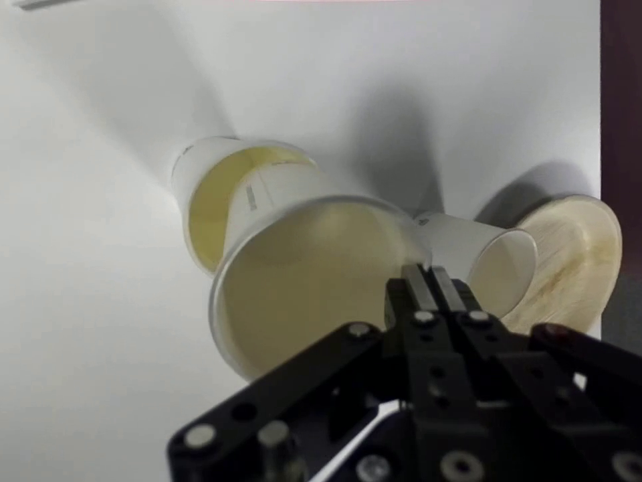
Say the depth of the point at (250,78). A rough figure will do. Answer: Roughly 290 mm.
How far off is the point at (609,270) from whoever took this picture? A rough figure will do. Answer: Roughly 530 mm.
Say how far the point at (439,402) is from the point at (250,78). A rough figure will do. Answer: Roughly 252 mm.
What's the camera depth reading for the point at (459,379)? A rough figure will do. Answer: Roughly 93 mm.
